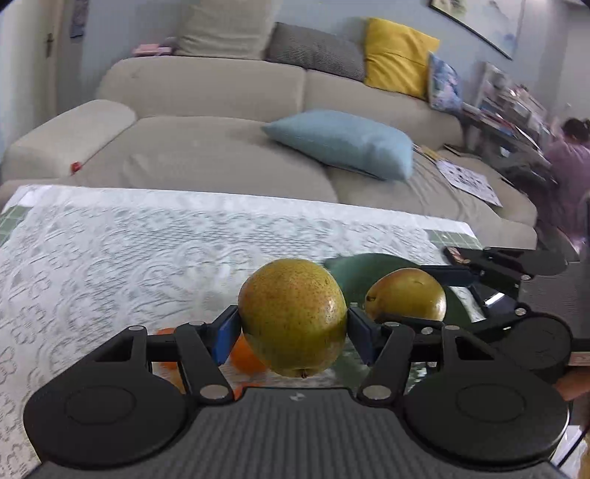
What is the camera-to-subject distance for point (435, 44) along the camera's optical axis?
3.602 feet

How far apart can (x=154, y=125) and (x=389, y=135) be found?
810mm

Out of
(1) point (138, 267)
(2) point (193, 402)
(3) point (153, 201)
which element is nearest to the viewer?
(2) point (193, 402)

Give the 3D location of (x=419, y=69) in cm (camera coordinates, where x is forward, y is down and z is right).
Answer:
(115.6, -90.8, 65.6)

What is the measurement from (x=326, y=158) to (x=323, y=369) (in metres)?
0.72

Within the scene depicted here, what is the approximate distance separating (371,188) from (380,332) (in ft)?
2.22

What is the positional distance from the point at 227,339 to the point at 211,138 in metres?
0.77

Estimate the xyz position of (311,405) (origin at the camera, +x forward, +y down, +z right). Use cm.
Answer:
(5.5, 3.7, 0.4)

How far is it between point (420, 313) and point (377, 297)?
0.114 ft

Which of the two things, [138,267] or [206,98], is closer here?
[138,267]

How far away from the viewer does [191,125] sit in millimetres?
861

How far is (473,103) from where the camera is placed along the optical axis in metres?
1.39

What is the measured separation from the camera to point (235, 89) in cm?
106.2

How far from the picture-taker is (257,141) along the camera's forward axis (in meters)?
0.80

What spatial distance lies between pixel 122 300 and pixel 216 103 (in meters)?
1.02

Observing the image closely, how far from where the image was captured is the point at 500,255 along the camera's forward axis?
0.594ft

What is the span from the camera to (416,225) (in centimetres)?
61.5

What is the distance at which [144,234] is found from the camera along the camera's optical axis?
40.9cm

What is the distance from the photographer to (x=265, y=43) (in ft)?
3.46

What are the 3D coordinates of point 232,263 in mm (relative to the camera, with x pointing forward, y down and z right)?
(398, 35, -92)

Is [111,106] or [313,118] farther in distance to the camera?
[111,106]

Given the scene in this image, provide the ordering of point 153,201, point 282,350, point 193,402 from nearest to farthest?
point 193,402 < point 282,350 < point 153,201

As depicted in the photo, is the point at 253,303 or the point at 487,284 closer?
the point at 253,303
